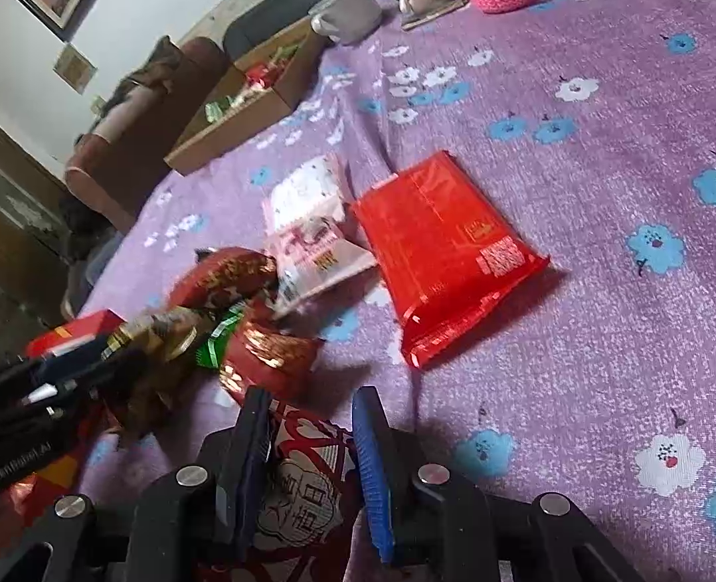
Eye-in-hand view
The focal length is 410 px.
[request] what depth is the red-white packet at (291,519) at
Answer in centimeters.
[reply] 9 centimeters
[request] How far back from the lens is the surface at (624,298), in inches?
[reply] 4 inches
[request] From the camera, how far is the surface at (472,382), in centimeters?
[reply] 13 centimeters
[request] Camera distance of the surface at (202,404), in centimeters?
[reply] 20 centimeters
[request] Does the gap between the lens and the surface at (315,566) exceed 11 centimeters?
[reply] No
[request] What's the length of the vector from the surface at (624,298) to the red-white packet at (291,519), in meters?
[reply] 0.12 meters
